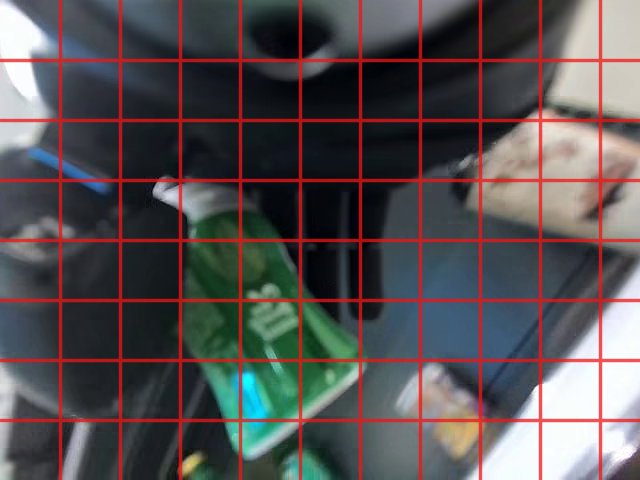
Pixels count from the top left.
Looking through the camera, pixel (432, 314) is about 0.404 m away.
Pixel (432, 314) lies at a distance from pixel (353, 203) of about 0.334 m.
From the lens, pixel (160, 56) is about 0.045 m away.
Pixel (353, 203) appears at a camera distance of 0.118 m.
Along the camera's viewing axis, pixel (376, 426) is 0.430 m out.
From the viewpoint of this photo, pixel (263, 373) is 0.070 m away.
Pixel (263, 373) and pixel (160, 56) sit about 0.063 m from each other.
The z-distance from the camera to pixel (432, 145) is 0.061 m.
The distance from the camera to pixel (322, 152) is 0.061 m.
